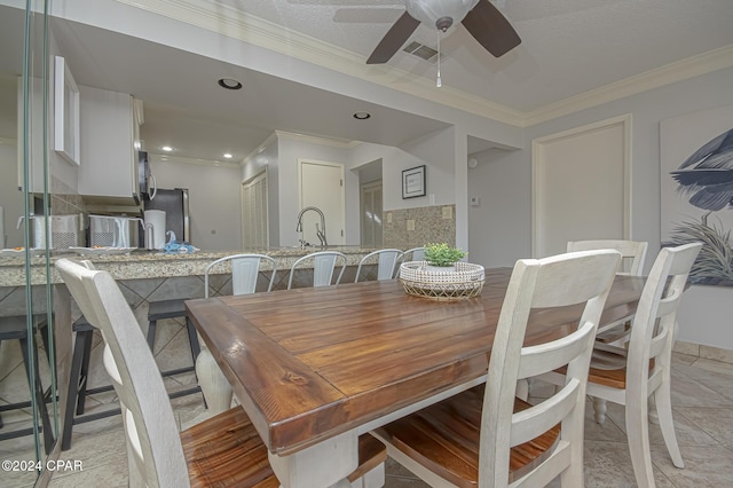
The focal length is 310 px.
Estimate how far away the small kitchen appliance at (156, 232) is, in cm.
264.3
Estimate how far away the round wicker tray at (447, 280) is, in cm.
119.9
